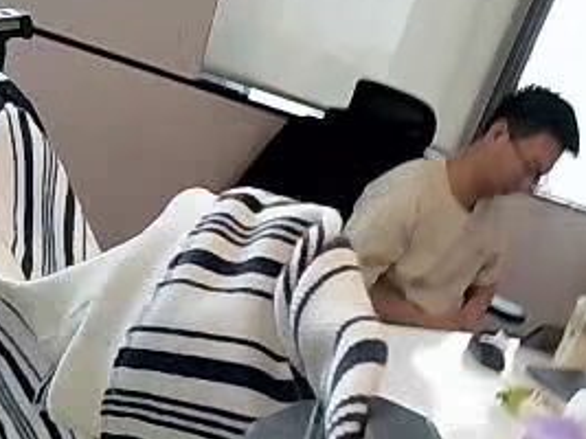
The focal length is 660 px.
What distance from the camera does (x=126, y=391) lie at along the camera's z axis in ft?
0.412

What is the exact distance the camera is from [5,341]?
0.710 ft

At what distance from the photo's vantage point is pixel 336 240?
11.3cm

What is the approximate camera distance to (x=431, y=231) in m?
1.519

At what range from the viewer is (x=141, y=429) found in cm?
12.2

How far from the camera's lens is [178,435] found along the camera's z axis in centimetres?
11.7

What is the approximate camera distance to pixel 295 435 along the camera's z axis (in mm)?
76

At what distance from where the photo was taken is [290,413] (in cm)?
8.2
